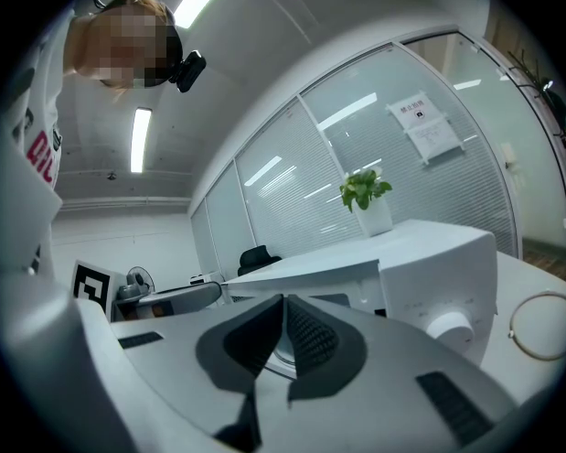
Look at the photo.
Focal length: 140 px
depth at the point at (197,129): 80 inches
depth at the point at (336,201): 37 inches
depth at the point at (399,125): 24 inches
depth at the point at (171,209): 105 inches
